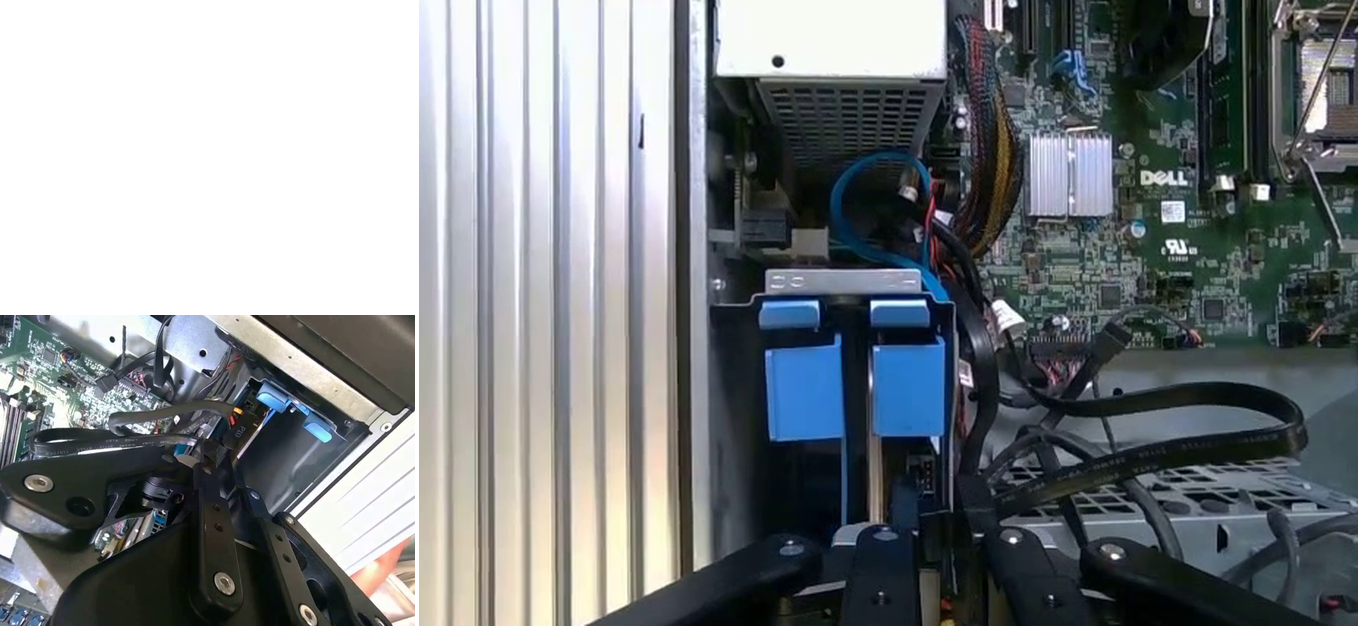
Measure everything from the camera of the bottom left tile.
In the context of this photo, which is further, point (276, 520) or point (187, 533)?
point (276, 520)

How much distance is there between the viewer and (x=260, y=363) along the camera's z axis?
139 millimetres

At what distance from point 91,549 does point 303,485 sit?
138 millimetres

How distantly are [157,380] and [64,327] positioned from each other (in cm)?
14.5

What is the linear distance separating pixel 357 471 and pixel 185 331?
0.278 m

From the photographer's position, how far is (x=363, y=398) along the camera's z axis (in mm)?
122

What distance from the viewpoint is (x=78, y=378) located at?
270 mm

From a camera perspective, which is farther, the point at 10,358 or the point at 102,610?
the point at 10,358

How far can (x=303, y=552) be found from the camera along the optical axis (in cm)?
10.1

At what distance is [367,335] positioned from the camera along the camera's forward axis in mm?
107

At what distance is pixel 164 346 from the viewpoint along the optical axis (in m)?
0.180

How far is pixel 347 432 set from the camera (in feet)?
0.473

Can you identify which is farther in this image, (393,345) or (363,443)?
(363,443)

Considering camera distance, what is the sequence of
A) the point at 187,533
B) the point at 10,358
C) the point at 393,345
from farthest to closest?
the point at 10,358, the point at 393,345, the point at 187,533

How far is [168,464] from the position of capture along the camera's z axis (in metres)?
0.109

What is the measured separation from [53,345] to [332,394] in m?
0.272

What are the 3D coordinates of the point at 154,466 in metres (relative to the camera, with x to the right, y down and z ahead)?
(-0.021, -0.001, 0.103)

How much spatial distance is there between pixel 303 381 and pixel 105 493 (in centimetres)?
9.9

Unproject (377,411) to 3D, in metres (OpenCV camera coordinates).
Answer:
(0.084, -0.029, 0.125)

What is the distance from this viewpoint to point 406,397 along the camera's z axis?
0.118 meters

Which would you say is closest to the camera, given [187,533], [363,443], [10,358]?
[187,533]

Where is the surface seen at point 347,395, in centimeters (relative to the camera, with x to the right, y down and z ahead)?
(6.7, -3.6, 12.2)
